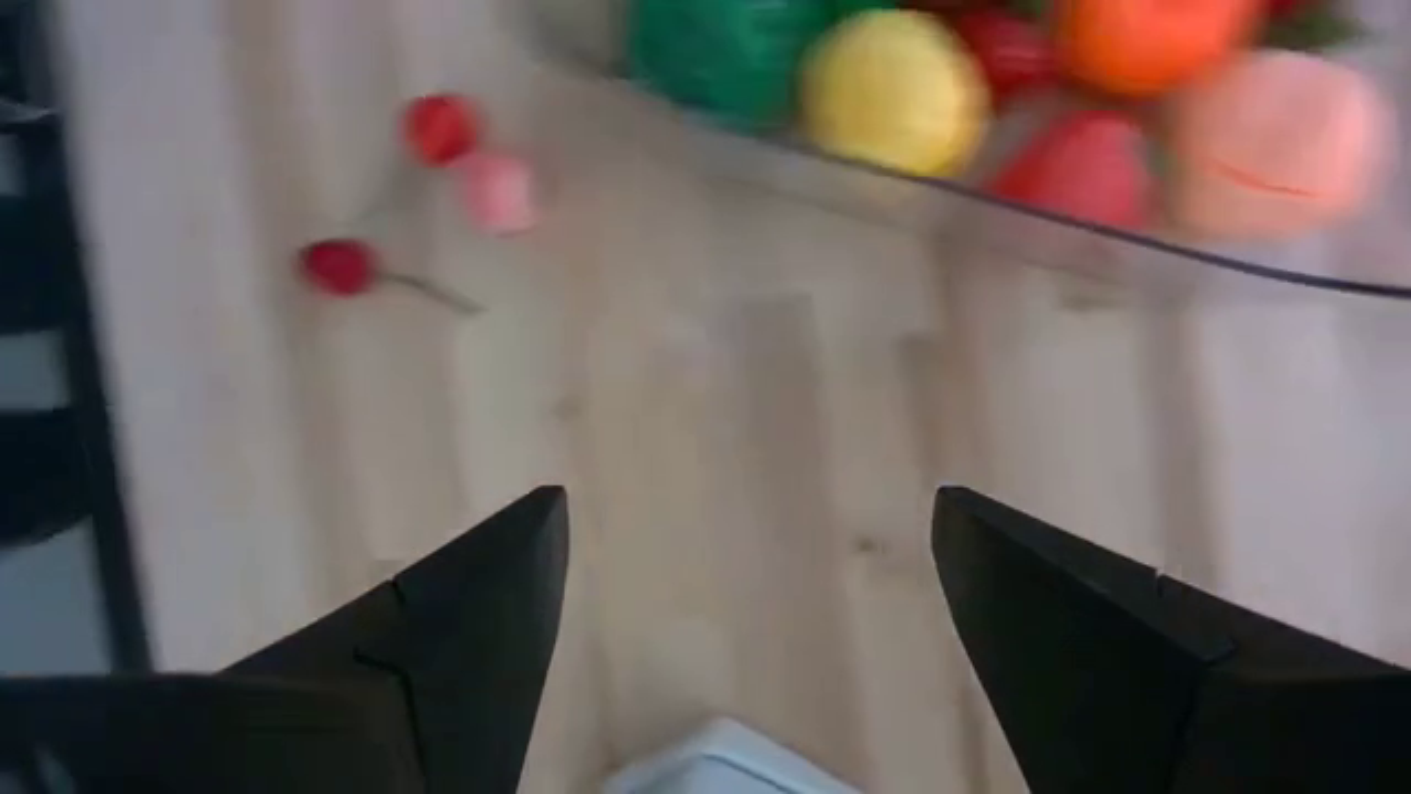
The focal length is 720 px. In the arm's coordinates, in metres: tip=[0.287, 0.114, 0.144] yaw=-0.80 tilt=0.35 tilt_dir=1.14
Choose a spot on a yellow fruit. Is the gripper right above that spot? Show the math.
Yellow fruit: pixel (894, 87)
Spot straight below the gripper: (790, 436)
Offset right in the image: about 0.030 m
Offset up in the image: about 0.103 m
Image right, in the arm's axes = (cos(yaw), sin(yaw)) = (cos(-0.80), sin(-0.80)) = (0.697, -0.717)
Image up, in the arm's axes = (-sin(yaw), cos(yaw)) = (0.717, 0.697)
Move = offset right * image right + offset up * image up = 0.030 * (0.697, -0.717) + 0.103 * (0.717, 0.697) = (0.095, 0.050) m
Goal = tip + move = (0.287, 0.114) + (0.095, 0.050) = (0.382, 0.164) m
Length of the move = sqrt(0.095^2 + 0.050^2) = 0.107 m
Lined up (within 0.02 m)? 0.107 >= 0.02, so no
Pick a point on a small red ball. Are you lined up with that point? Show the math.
Small red ball: pixel (437, 122)
Spot straight below the gripper: (790, 436)
Offset right in the image: about -0.120 m
Offset up in the image: about 0.109 m
Image right, in the arm's axes = (cos(yaw), sin(yaw)) = (cos(-0.80), sin(-0.80)) = (0.697, -0.717)
Image up, in the arm's axes = (-sin(yaw), cos(yaw)) = (0.717, 0.697)
Move = offset right * image right + offset up * image up = -0.120 * (0.697, -0.717) + 0.109 * (0.717, 0.697) = (-0.005, 0.162) m
Goal = tip + move = (0.287, 0.114) + (-0.005, 0.162) = (0.282, 0.276) m
Length of the move = sqrt((-0.005)^2 + 0.162^2) = 0.162 m
Lined up (within 0.02 m)? 0.162 >= 0.02, so no
